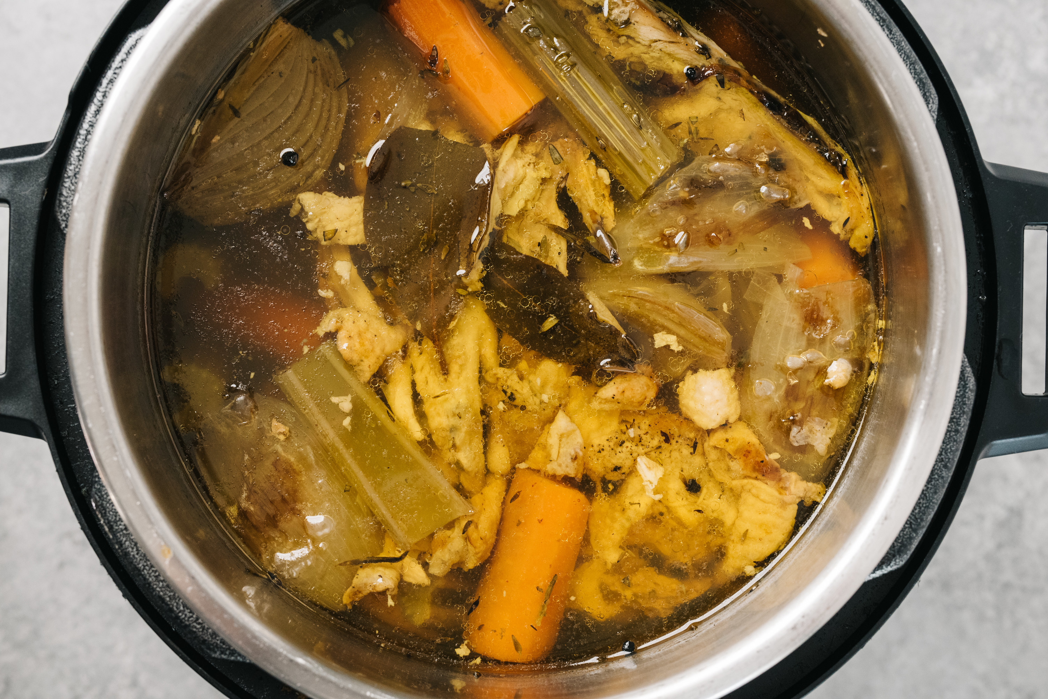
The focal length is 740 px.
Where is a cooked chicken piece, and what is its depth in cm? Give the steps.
Position in the image: (458, 388)
Opposite edges: (466, 489), (468, 296)
Size in the image = √((468 - 466)² + (489 - 296)²) = 193 px
Actual size ≈ 5.9 cm
Depth = focal length × actual size / size in the image = 740 × 5.9 / 193 = 22.6 cm
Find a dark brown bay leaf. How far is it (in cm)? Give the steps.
Position in the image: (427, 221)
Opposite edges: (424, 131), (427, 336)
Size in the image = √((427 - 424)² + (336 - 131)²) = 205 px
Actual size ≈ 6.2 cm
Depth = focal length × actual size / size in the image = 740 × 6.2 / 205 = 22.4 cm
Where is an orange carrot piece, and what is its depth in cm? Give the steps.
Position in the image: (529, 569)
Opposite edges: (502, 659), (554, 481)
Size in the image = √((554 - 502)² + (659 - 481)²) = 185 px
Actual size ≈ 5.8 cm
Depth = focal length × actual size / size in the image = 740 × 5.8 / 185 = 23.2 cm
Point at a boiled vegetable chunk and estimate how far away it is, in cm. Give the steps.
Position in the image: (286, 494)
Opposite edges: (223, 408), (349, 582)
Size in the image = √((349 - 223)² + (582 - 408)²) = 215 px
Actual size ≈ 6.6 cm
Depth = focal length × actual size / size in the image = 740 × 6.6 / 215 = 22.7 cm
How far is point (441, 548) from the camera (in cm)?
22.8
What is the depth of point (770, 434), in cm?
23.6
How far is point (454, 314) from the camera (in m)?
0.228
